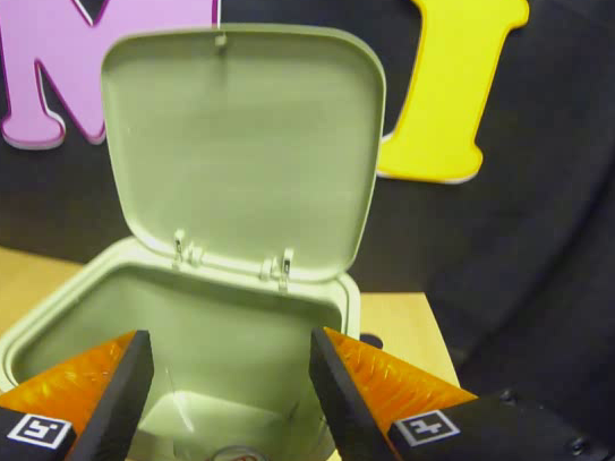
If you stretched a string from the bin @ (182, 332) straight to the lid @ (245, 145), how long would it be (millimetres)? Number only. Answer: 238
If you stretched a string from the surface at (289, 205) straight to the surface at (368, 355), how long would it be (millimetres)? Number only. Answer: 139
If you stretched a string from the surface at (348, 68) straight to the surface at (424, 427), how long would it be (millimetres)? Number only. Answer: 186
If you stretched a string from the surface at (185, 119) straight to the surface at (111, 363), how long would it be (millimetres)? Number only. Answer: 175
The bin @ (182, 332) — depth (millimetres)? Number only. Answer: 347
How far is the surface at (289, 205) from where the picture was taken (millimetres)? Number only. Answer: 243
